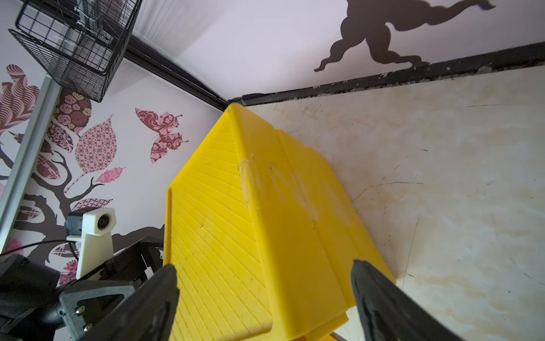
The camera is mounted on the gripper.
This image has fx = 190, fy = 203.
[request] Estimate how far from the lens the chest located at 264,221 is.
[reply] 5.4 in
[request] Which has more distance from the camera: the point at 399,253 or the point at 336,293?
[reply] the point at 399,253
[request] Would you say the point at 417,245 or the point at 352,79 is farther from the camera?
[reply] the point at 352,79
[request] Check if the point at 344,78 is closer to camera than the point at 434,253.
[reply] no
[request] Give me the depth of the point at 65,158.
[reply] 20.5 in
